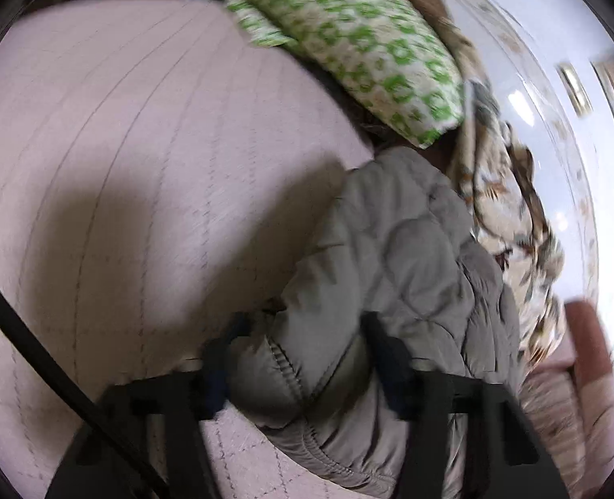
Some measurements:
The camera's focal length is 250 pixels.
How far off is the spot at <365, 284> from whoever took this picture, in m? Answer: 0.132 metres
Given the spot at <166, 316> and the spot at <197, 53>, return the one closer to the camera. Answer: the spot at <166, 316>
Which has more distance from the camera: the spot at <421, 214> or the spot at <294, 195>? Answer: the spot at <294, 195>
